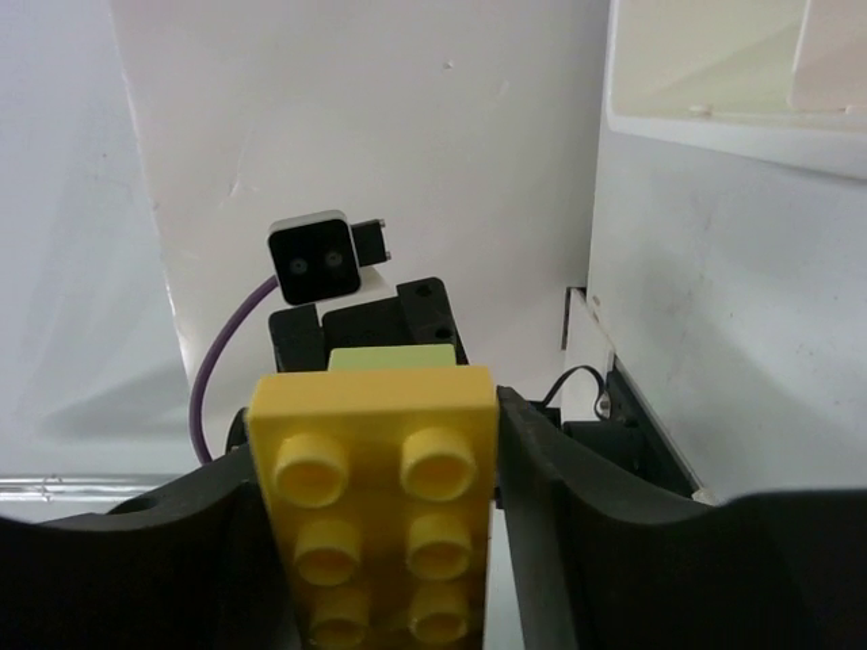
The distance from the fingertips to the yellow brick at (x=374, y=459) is 6.3 centimetres.
